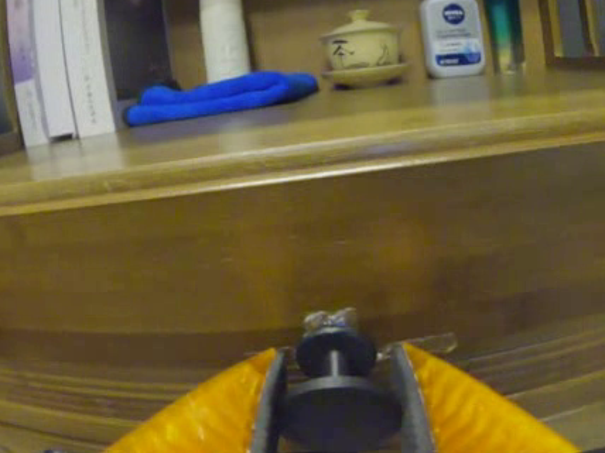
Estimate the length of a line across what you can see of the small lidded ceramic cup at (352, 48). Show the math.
Actual span ≈ 7.0 cm
Edge pixels: (323, 50), (400, 47)
Apparent span = √((400 - 323)² + (50 - 47)²) = 77 px
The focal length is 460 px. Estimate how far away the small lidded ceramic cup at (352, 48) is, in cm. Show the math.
Depth = focal length · actual span / apparent span = 460 · 7.0 / 77 = 41.8 cm
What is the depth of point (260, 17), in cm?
44.5
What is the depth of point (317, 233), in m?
0.130
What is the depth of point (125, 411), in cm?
14.6
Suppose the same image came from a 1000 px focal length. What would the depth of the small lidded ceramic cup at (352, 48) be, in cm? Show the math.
Depth = focal length · actual span / apparent span = 1000 · 7.0 / 77 = 90.9 cm
